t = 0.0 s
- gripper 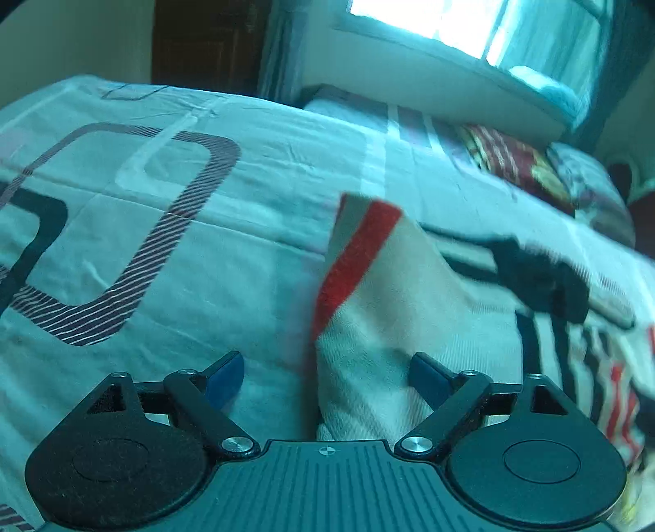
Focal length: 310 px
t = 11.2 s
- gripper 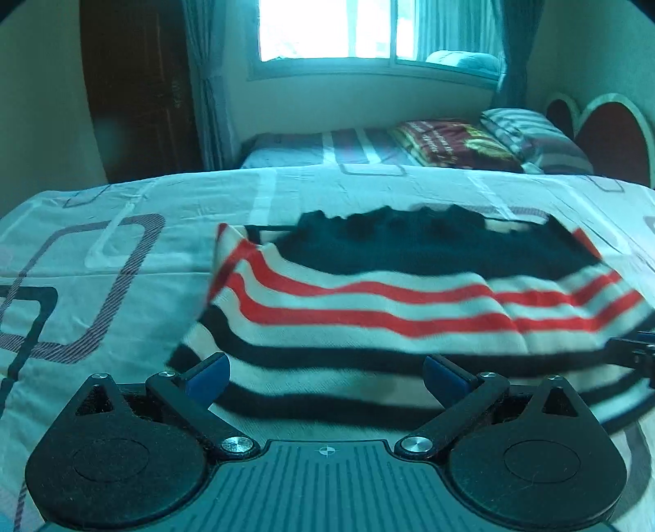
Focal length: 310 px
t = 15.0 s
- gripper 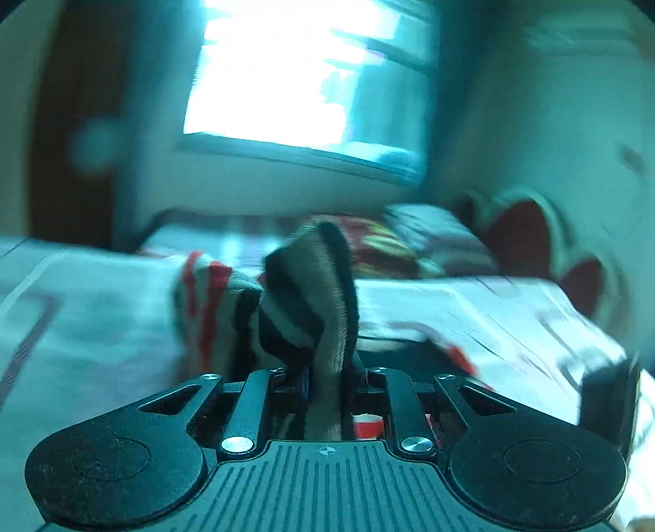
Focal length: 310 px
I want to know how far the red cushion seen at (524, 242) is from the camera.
151.9 cm
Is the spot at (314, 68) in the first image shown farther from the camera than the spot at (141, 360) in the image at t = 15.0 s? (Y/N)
Y
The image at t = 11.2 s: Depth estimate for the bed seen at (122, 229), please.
35.4 cm
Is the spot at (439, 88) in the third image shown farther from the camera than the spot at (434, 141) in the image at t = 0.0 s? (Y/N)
Y
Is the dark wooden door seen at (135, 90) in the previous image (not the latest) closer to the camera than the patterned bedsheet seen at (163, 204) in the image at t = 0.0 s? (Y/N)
N
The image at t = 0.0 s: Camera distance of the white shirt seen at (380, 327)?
15.6 cm
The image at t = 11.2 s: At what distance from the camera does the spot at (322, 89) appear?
153.9 cm
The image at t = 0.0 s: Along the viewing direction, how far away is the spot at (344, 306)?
16.2 cm
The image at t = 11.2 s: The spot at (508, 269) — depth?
24.6 cm
